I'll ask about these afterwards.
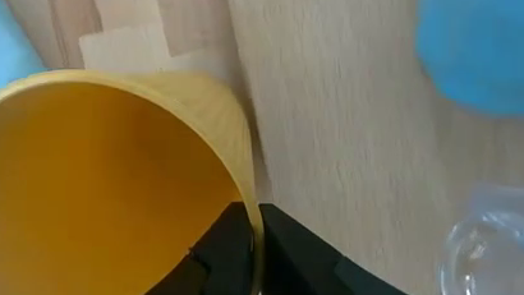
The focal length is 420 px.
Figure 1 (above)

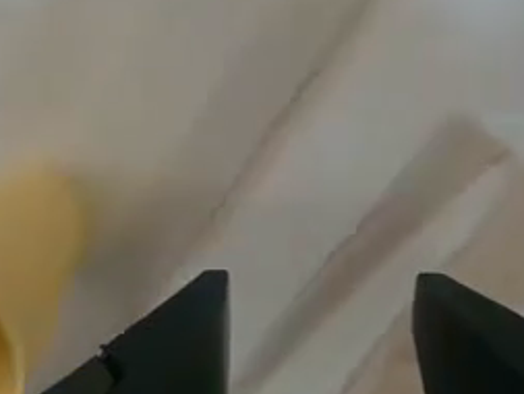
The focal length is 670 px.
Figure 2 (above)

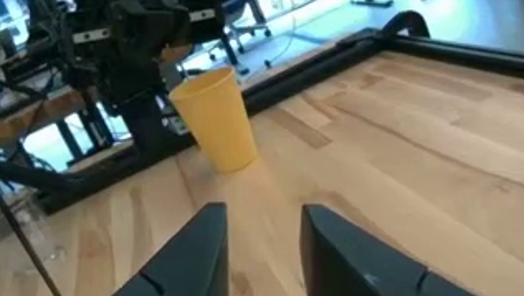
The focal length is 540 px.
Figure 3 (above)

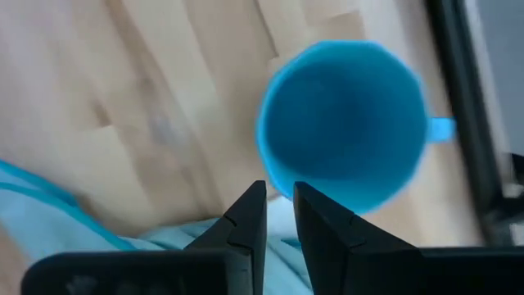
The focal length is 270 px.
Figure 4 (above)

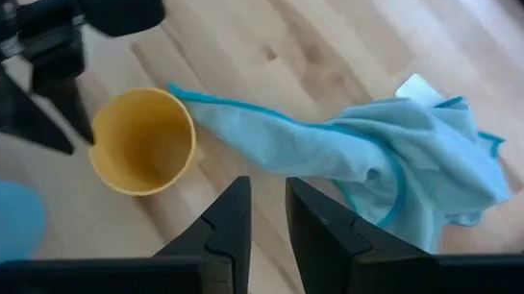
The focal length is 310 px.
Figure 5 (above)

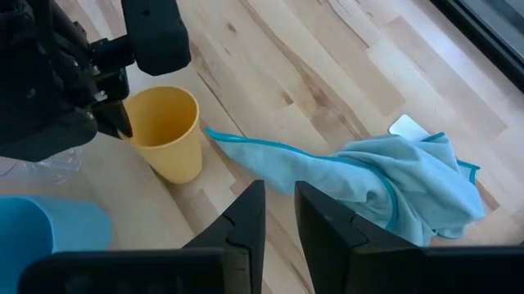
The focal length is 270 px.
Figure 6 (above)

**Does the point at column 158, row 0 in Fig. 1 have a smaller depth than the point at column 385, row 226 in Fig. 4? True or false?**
True

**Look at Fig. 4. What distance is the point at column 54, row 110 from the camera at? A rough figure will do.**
Around 21 centimeters

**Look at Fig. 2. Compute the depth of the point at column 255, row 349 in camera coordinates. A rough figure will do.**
Around 33 centimeters

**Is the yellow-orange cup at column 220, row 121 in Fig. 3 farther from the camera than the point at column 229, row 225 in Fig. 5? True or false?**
True

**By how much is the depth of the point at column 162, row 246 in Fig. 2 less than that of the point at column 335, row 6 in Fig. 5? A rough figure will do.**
5 centimeters

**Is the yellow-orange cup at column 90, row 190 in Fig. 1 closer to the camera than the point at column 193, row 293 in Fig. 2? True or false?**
False

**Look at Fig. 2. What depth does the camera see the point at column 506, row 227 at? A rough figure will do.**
Around 30 centimeters

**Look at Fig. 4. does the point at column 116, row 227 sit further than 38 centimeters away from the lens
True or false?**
False

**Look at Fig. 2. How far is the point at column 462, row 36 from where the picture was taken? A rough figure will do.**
Around 27 centimeters

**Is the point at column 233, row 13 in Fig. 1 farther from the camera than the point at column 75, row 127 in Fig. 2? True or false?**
False

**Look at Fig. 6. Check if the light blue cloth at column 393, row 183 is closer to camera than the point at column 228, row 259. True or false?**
False

